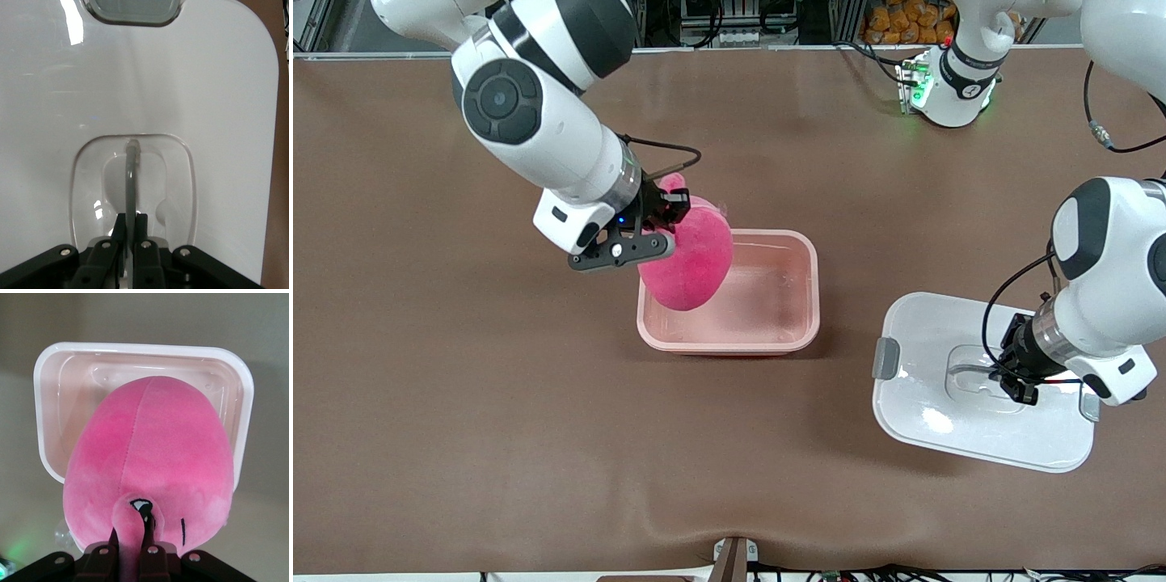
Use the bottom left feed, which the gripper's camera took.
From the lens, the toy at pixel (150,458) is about 16.5 cm away.
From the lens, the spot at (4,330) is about 54.7 cm away.
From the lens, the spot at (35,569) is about 10.4 cm away.
